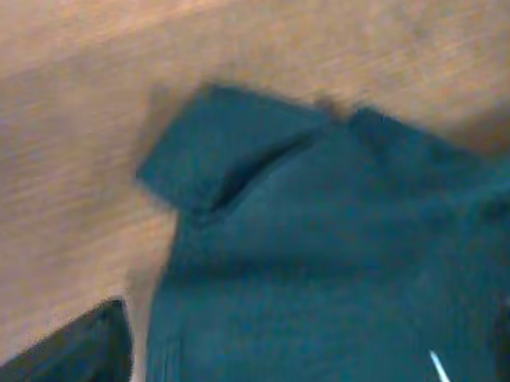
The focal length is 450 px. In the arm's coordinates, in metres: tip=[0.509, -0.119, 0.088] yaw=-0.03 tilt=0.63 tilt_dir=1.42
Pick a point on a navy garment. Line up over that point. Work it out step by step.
Navy garment: pixel (363, 234)
Where the gripper would land: (291, 280)
Error right in the image: about 0.029 m
Error up in the image: about 0.019 m
Image right, in the arm's axes = (cos(yaw), sin(yaw)) = (cos(-0.03), sin(-0.03)) = (1.000, -0.030)
Image up, in the arm's axes = (-sin(yaw), cos(yaw)) = (0.030, 1.000)
Move = error right * image right + error up * image up = 0.029 * (1.000, -0.030) + 0.019 * (0.030, 1.000) = (0.030, 0.018) m
Goal = tip + move = (0.509, -0.119) + (0.030, 0.018) = (0.539, -0.101) m
Length of the move = sqrt(0.030^2 + 0.018^2) = 0.035 m
Lined up to begin with (within 0.02 m)? 0.035 >= 0.02, so no
